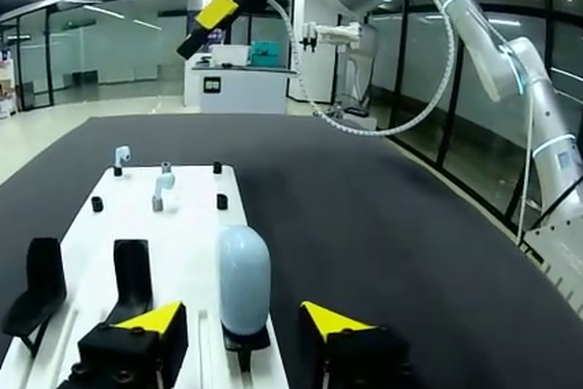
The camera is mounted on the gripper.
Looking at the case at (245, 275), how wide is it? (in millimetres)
21 mm
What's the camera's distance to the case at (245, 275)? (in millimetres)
110 mm
